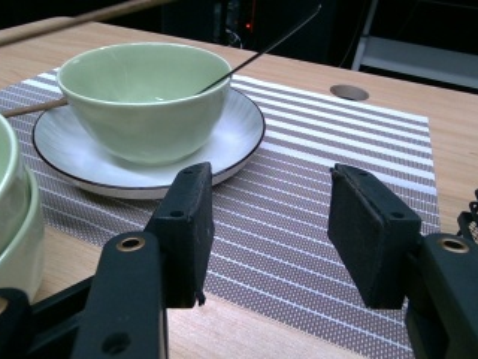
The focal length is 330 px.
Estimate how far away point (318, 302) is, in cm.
18.1
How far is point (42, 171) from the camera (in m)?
0.252
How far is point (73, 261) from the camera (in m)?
0.191
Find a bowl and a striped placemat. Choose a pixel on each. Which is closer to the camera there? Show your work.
Bowl: pixel (133, 86), depth: about 28.5 cm
Striped placemat: pixel (278, 272), depth: about 19.4 cm
Comparison: 19.4 < 28.5
Closer to the camera: striped placemat
